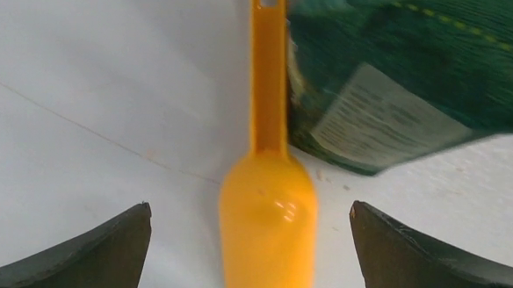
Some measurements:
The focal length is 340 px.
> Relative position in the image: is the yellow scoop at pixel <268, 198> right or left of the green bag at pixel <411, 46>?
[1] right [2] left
[2]
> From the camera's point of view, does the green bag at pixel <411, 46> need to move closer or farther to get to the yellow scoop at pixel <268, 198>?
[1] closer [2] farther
[2]
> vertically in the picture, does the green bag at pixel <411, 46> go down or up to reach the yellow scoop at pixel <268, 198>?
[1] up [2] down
[2]
